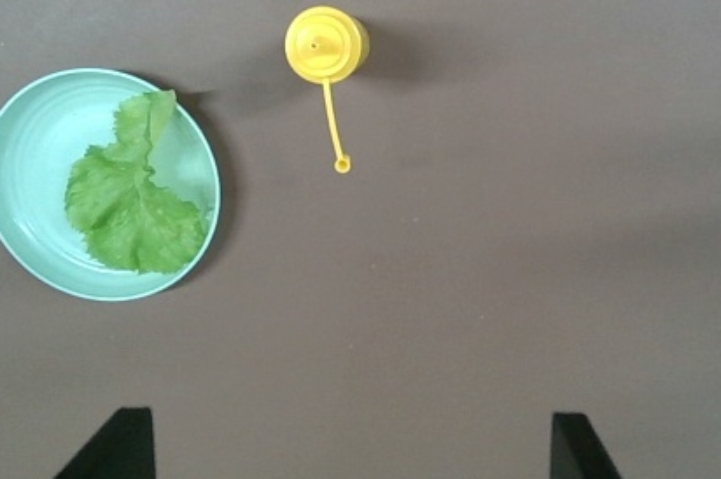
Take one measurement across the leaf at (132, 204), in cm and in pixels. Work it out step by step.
Real span ≈ 12.5 cm
Edges: (114, 128), (149, 271)
Span in the image = √((149 − 114)² + (271 − 128)²) = 147 px
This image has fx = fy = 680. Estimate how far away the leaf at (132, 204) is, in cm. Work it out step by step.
Depth = focal length × real span ÷ span in the image = 680 × 12.5 ÷ 147 = 57.8 cm
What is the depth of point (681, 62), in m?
0.561
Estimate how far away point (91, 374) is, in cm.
62.3
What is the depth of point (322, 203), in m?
0.588
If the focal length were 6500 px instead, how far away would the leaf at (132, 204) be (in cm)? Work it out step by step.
Depth = focal length × real span ÷ span in the image = 6500 × 12.5 ÷ 147 = 552.7 cm
